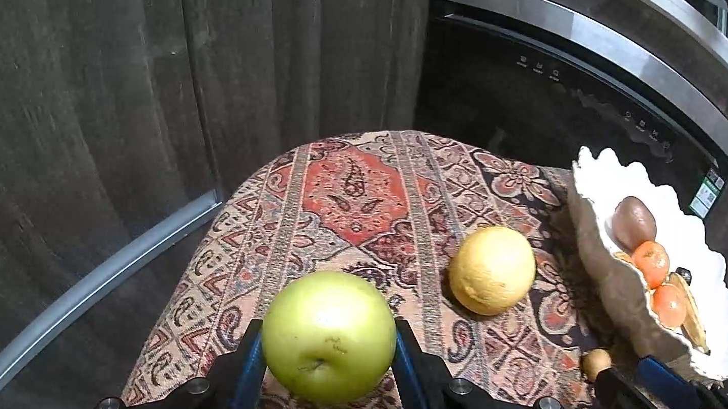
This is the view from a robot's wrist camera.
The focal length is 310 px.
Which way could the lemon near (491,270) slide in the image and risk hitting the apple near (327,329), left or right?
left

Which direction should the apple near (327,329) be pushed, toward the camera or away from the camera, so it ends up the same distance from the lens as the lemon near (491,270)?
away from the camera

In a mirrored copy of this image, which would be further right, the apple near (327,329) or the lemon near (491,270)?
the apple

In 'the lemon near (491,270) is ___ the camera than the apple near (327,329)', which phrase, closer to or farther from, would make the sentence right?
farther from

